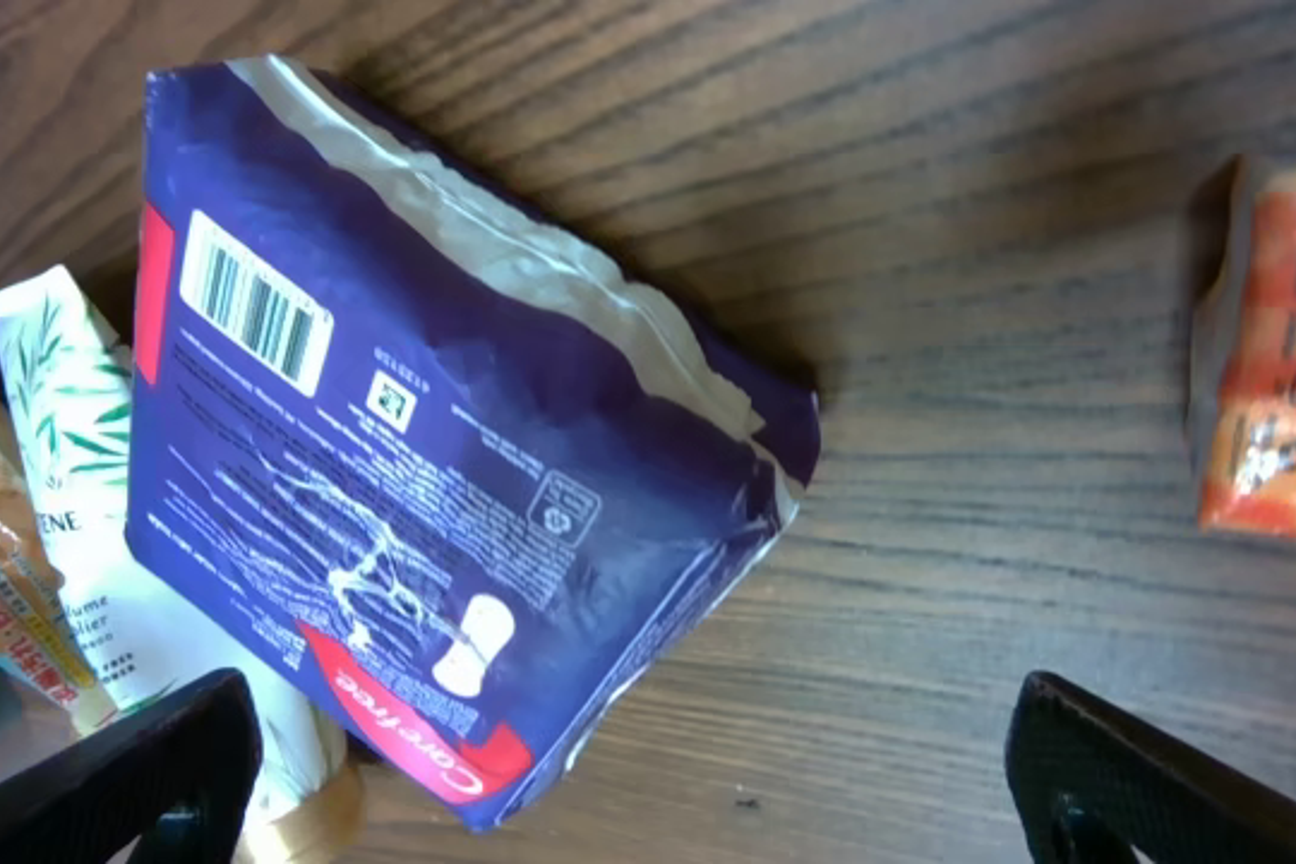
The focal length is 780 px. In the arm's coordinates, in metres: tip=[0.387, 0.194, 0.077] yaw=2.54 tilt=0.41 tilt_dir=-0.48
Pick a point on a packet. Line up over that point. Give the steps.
Packet: pixel (474, 466)
Spot straight below the gripper: (718, 555)
Error right in the picture ≈ -0.040 m
Error up in the picture ≈ 0.010 m
Picture right, in the arm's axes = (cos(yaw), sin(yaw)) = (cos(2.54), sin(2.54)) = (-0.824, 0.566)
Picture up, in the arm's axes = (-sin(yaw), cos(yaw)) = (-0.566, -0.824)
Move = error right · picture right + error up · picture up = -0.040 · (-0.824, 0.566) + 0.010 · (-0.566, -0.824) = (0.027, -0.031) m
Target = tip + move = (0.387, 0.194) + (0.027, -0.031) = (0.414, 0.163) m
Length of the move = √(0.027² + (-0.031)²) = 0.041 m
Lined up to begin with (within 0.02 m)? 0.041 ≥ 0.02, so no
